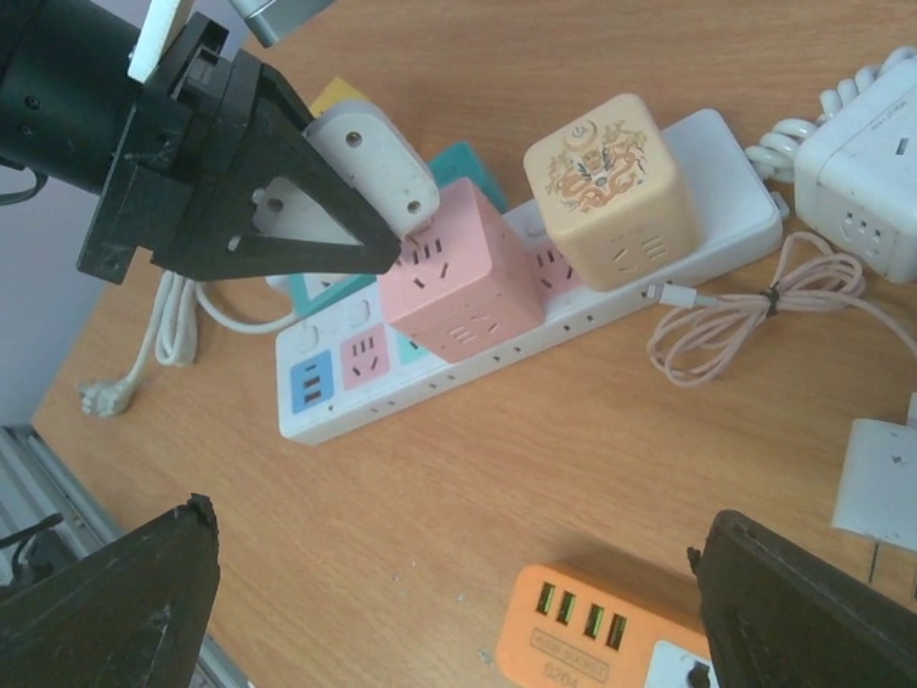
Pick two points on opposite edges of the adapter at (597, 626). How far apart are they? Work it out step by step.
True size ≈ 7.2 cm
Endpoints: (505, 626), (681, 626)
Apparent size = 681 - 505 = 176 px
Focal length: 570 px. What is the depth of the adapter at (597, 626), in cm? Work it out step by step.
Depth = focal length * true size / apparent size = 570 * 7.2 / 176 = 23.3 cm
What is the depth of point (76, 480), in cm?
51.0
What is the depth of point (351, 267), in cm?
22.8
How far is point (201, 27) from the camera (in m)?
0.20
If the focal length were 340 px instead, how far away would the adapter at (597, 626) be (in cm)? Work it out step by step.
Depth = focal length * true size / apparent size = 340 * 7.2 / 176 = 13.9 cm
